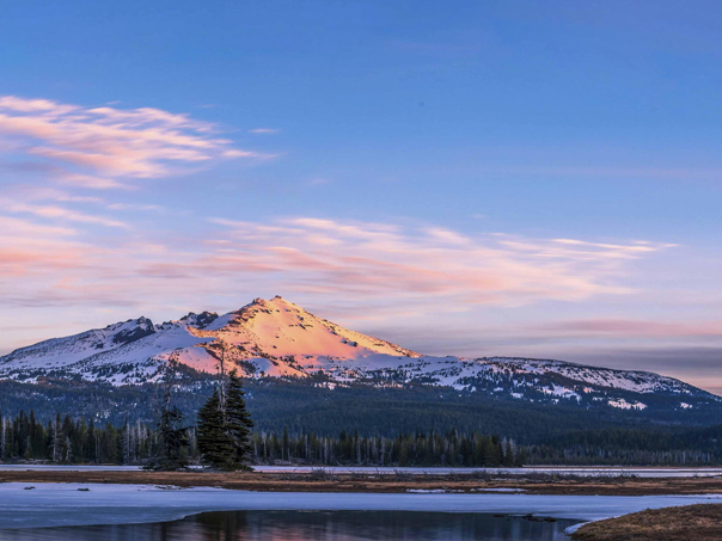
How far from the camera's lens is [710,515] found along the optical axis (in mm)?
46197

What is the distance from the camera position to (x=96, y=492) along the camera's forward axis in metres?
77.5

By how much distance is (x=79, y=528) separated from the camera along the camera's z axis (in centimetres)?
4664

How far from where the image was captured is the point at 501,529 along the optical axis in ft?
161

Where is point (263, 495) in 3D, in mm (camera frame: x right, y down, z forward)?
(-5937, 13926, 78021)

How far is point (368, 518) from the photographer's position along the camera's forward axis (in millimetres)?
55700

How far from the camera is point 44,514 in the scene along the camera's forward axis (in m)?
54.8

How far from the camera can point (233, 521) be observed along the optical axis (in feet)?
173

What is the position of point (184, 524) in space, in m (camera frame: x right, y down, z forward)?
(-6.91, 10.09, 50.01)

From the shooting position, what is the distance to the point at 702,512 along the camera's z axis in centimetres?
4735

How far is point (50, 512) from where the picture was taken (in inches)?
2203

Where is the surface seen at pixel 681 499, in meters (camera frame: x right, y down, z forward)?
(17.59, 12.60, 68.12)
